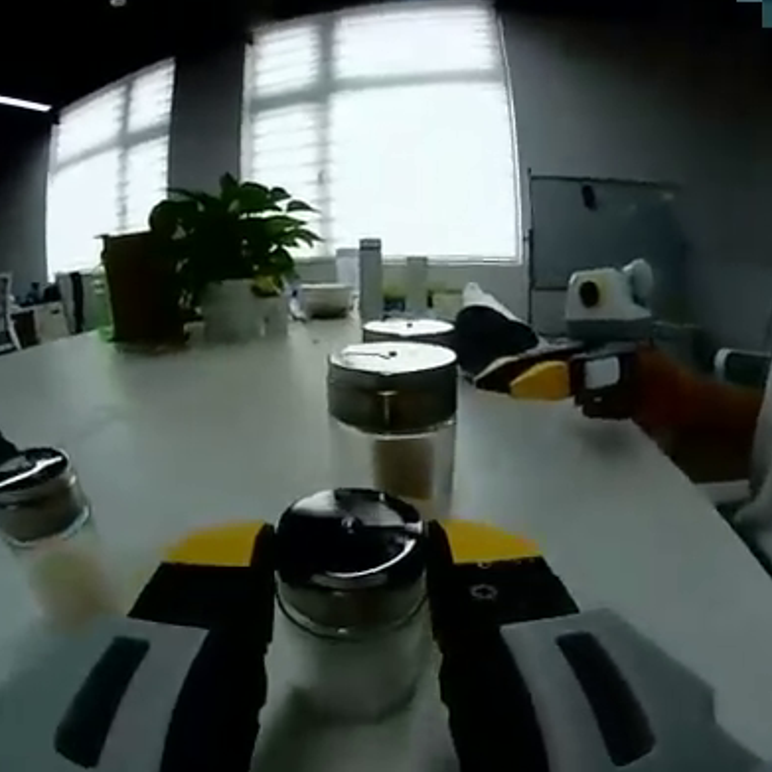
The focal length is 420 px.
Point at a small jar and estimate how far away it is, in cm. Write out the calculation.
Pixel: (391, 389)
Opposite edges: (332, 430), (453, 430)
Apparent size = 453 - 332 = 121 px
True size ≈ 4.8 cm
Distance = focal length * true size / apparent size = 420 * 4.8 / 121 = 16.7 cm
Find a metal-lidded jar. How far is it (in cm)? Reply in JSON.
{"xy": [352, 541], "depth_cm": 10.4}
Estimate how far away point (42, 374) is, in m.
0.597
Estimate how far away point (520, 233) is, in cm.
221.0
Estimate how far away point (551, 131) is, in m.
2.000
